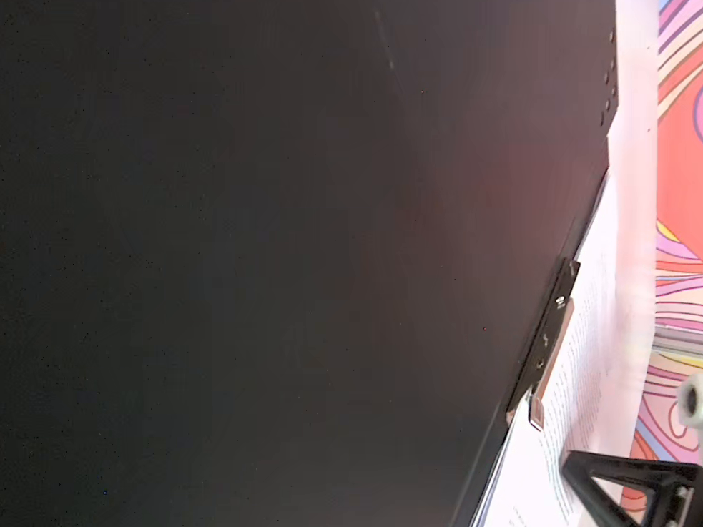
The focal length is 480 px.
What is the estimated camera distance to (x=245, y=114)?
0.079 m

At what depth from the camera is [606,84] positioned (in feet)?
0.941

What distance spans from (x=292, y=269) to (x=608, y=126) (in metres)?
0.301

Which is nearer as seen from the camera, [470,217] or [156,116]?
[156,116]

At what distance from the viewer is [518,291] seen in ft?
0.624

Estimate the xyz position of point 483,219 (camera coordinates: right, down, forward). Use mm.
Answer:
(43, -13, 150)

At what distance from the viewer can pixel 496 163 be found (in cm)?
15.2

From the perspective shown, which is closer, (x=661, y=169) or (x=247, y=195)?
(x=247, y=195)

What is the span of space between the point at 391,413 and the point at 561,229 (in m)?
0.162

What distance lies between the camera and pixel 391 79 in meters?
0.105

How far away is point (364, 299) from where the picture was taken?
0.348 ft

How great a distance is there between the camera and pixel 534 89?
17.2 cm

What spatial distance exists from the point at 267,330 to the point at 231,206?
0.070ft

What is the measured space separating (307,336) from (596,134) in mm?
262

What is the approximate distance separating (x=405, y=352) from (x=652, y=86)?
45.2 centimetres

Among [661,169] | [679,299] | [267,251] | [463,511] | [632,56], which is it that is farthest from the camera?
[679,299]

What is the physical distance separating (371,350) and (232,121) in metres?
0.054

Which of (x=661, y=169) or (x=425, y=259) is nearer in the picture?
(x=425, y=259)

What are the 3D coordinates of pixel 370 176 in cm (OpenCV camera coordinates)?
(0.5, -1.6, 10.3)

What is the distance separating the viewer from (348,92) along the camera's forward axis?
0.096 m

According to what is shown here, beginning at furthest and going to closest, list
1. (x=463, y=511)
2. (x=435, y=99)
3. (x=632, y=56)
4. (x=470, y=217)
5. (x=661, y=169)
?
1. (x=661, y=169)
2. (x=632, y=56)
3. (x=463, y=511)
4. (x=470, y=217)
5. (x=435, y=99)

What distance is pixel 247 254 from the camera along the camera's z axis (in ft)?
0.272

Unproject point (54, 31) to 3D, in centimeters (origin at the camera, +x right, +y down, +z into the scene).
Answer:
(-3.0, -2.3, 6.3)
